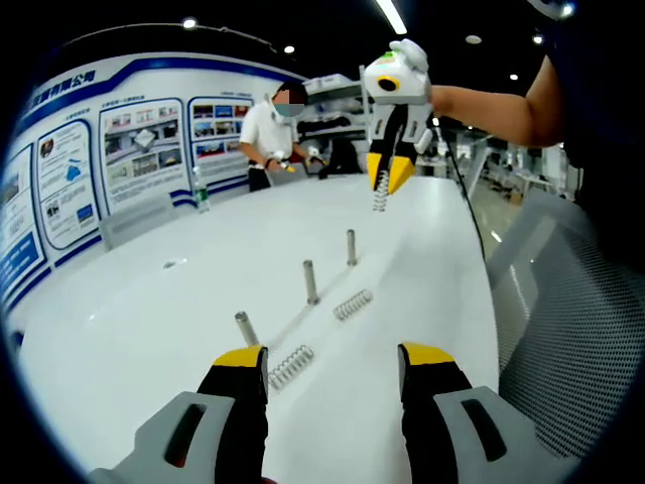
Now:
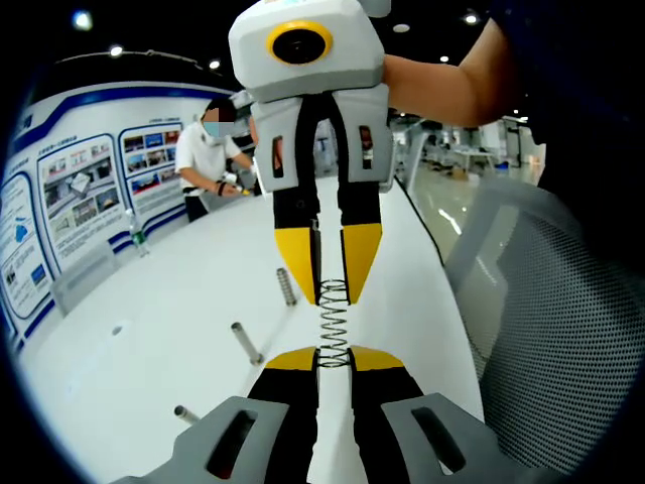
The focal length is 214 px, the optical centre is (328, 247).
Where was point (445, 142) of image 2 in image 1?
[508, 163]
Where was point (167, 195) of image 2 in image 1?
[230, 164]
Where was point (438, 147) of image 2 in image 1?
[501, 167]
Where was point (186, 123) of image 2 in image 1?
[257, 100]
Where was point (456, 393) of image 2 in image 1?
[478, 364]
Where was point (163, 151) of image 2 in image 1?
[232, 123]
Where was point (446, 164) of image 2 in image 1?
[506, 186]
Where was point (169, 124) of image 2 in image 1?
[240, 99]
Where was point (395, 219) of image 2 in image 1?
[450, 221]
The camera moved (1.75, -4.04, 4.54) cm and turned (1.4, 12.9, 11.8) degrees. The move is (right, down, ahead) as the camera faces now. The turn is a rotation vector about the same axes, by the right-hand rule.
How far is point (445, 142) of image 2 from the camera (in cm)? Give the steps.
Same point in image 1: (508, 163)
Lens distortion: too large to triangulate
Depth by eye: about 426.8 cm
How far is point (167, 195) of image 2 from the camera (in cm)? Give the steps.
Same point in image 1: (230, 164)
Lens distortion: too large to triangulate
Depth by eye: about 180.8 cm
